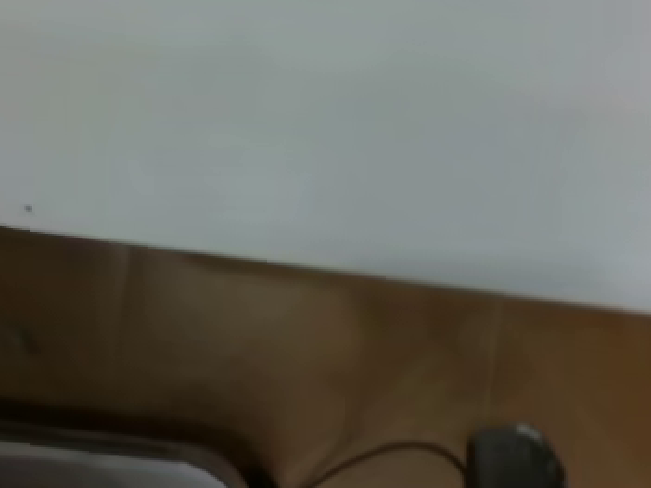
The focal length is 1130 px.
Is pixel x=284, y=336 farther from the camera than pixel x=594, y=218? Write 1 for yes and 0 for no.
1
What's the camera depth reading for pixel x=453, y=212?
0.417 metres
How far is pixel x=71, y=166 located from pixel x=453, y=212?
0.141 metres
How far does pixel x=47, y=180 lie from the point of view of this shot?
0.408 metres
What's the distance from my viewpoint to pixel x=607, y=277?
0.420 metres
